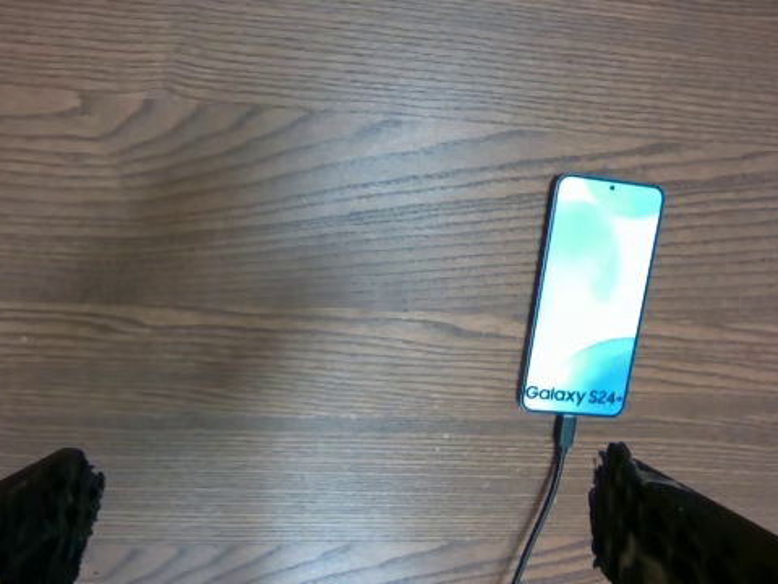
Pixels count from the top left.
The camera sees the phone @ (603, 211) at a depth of 0.336 m.
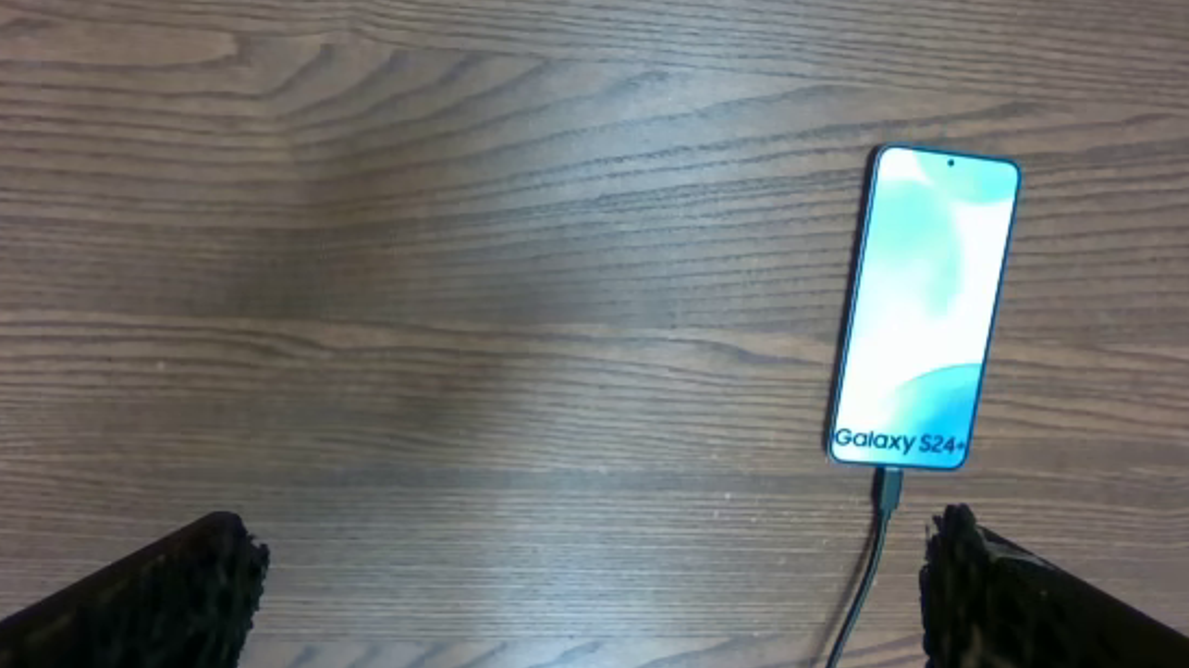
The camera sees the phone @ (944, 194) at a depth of 0.337 m.
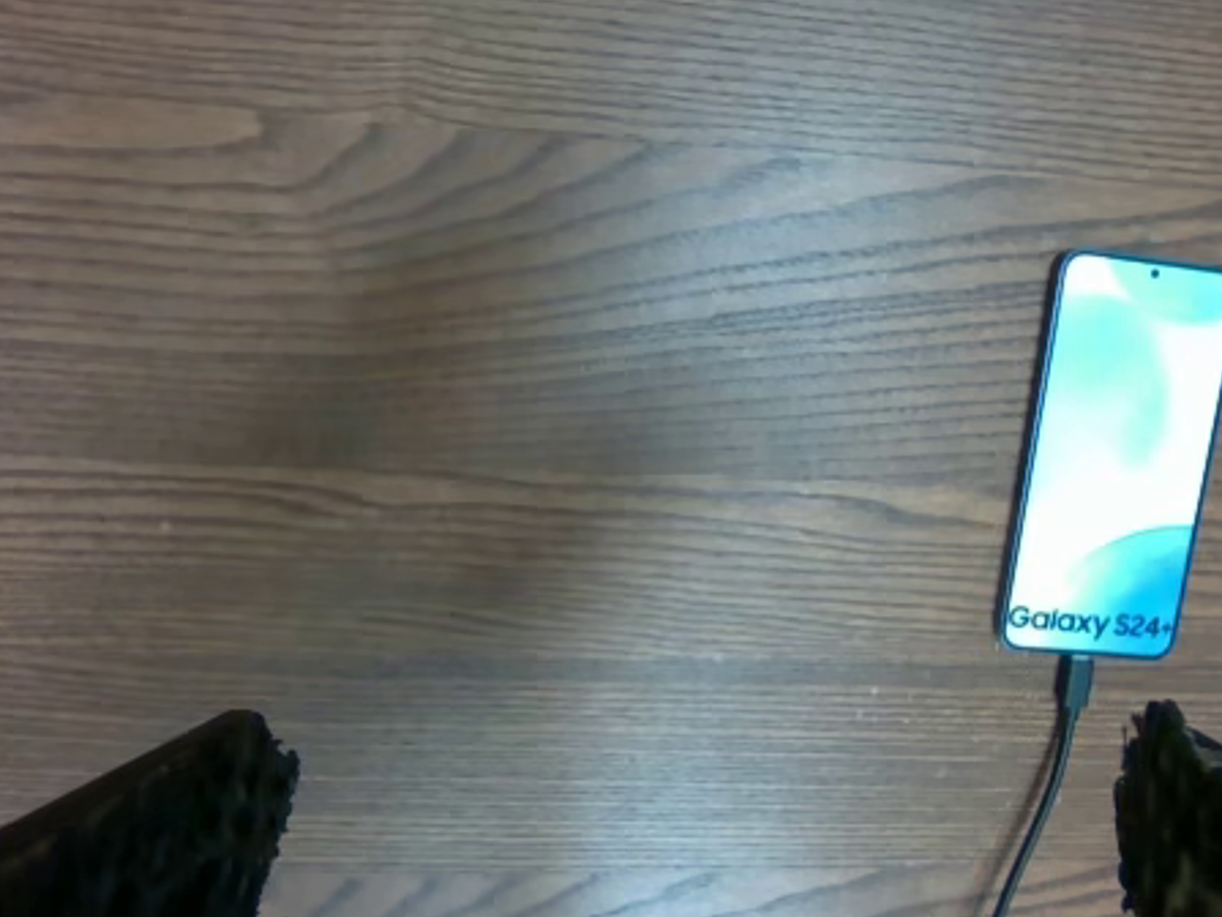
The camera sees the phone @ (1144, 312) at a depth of 0.337 m.
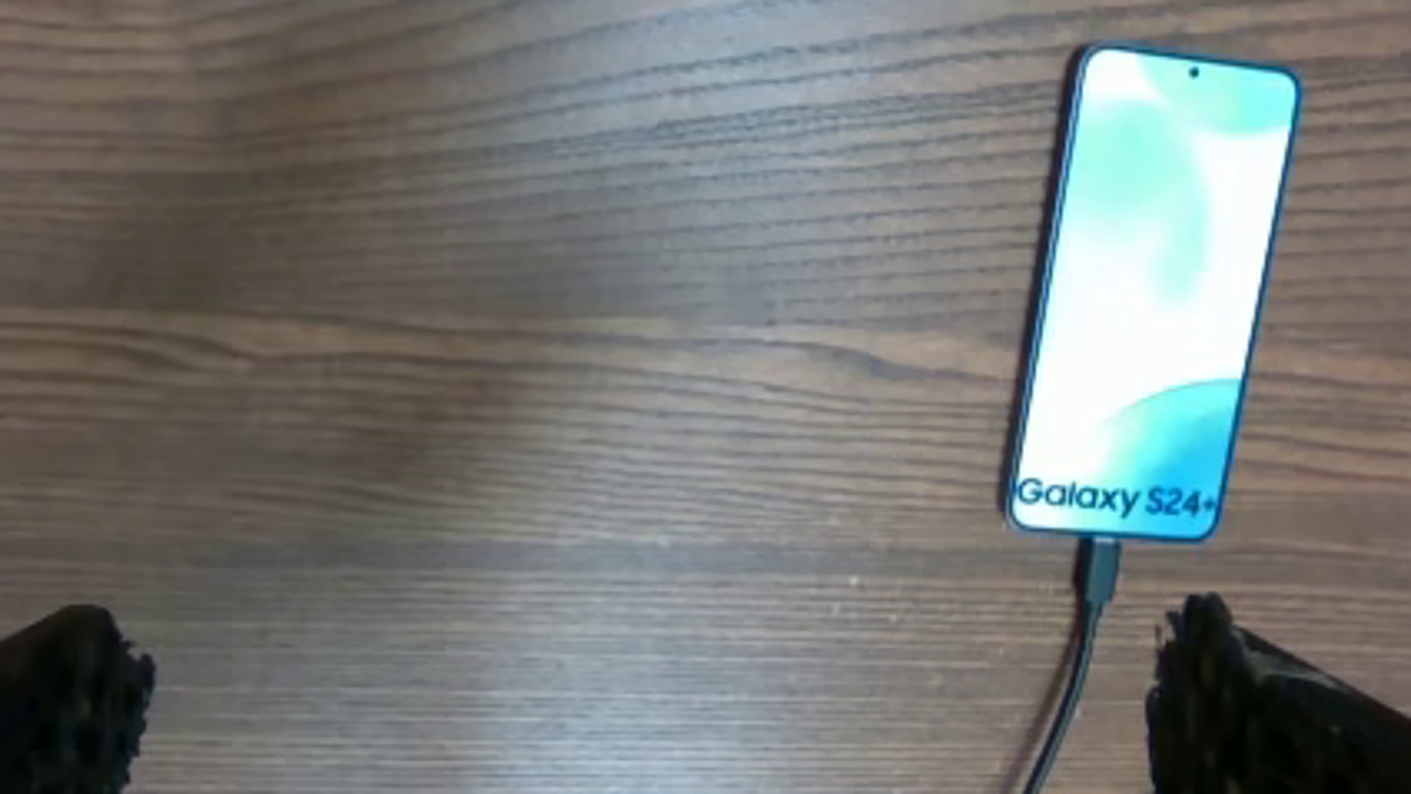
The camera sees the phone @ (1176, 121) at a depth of 0.336 m.
